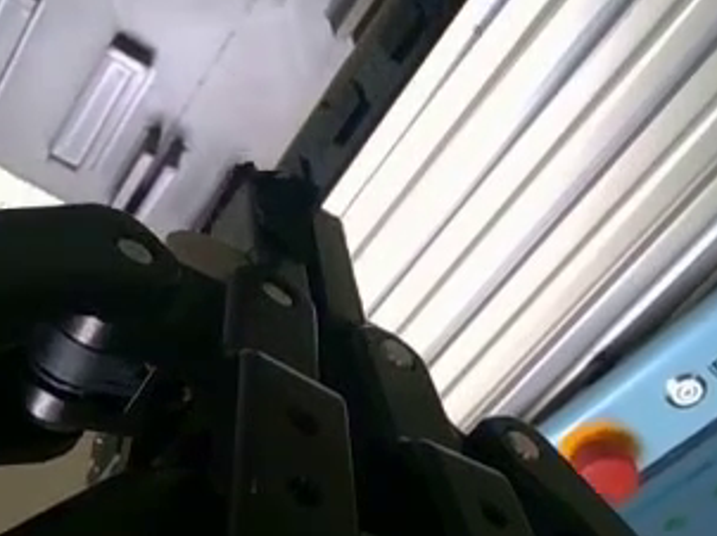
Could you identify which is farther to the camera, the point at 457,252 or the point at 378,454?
the point at 457,252

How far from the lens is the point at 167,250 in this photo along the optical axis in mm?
113

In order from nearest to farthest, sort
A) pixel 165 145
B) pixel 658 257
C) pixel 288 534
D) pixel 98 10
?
pixel 288 534 → pixel 98 10 → pixel 165 145 → pixel 658 257

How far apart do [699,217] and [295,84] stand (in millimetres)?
183

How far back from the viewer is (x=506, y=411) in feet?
1.512

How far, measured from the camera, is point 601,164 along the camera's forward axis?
403 millimetres

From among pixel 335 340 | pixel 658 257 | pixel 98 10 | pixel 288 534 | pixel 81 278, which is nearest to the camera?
pixel 288 534

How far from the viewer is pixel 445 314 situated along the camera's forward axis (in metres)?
0.433

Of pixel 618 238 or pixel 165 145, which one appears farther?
pixel 618 238

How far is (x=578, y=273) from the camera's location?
427mm

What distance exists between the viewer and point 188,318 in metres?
0.110

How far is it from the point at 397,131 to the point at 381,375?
28.0cm

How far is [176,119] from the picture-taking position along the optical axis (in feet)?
1.215

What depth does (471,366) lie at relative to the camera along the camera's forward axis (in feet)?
1.469

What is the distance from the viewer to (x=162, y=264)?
0.109m

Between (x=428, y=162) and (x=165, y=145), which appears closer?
(x=165, y=145)

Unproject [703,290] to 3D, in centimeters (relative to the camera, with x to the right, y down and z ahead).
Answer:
(15.2, 1.0, 43.5)

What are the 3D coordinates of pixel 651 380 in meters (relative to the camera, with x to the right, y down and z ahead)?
(0.124, 0.048, 0.417)

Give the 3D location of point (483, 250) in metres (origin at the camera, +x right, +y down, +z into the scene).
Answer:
(0.053, -0.008, 0.419)

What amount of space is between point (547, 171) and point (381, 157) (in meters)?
0.070

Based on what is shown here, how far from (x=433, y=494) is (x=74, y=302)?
42 millimetres

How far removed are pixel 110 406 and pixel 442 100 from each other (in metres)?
0.297

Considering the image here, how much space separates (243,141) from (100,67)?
64 millimetres
